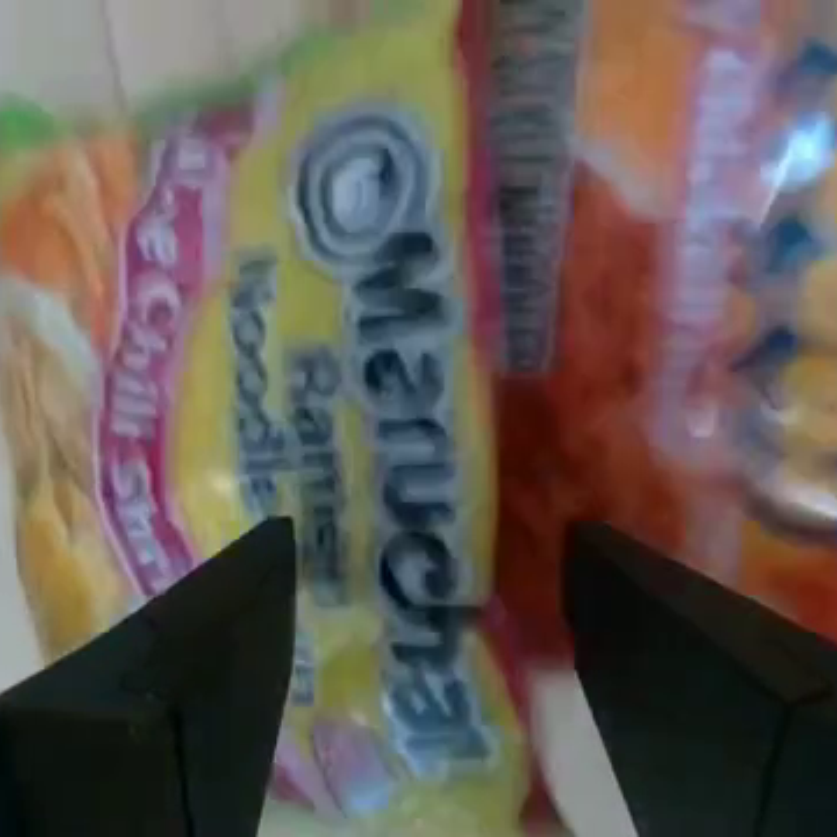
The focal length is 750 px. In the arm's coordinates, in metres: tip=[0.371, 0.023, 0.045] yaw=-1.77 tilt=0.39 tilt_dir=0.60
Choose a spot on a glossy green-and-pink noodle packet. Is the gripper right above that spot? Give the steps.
Glossy green-and-pink noodle packet: pixel (305, 419)
Spot straight below the gripper: (431, 549)
Gap right in the picture: about -0.018 m
Gap up in the picture: about 0.019 m
Picture right, in the arm's axes = (cos(yaw), sin(yaw)) = (cos(-1.77), sin(-1.77)) = (-0.198, -0.980)
Picture up, in the arm's axes = (-sin(yaw), cos(yaw)) = (0.980, -0.198)
Move = gap right * picture right + gap up * picture up = -0.018 * (-0.198, -0.980) + 0.019 * (0.980, -0.198) = (0.022, 0.014) m
Goal = tip + move = (0.371, 0.023) + (0.022, 0.014) = (0.393, 0.037) m
Distance to move = sqrt(0.022^2 + 0.014^2) = 0.026 m
Lined up (within 0.02 m)? 0.026 >= 0.02, so no
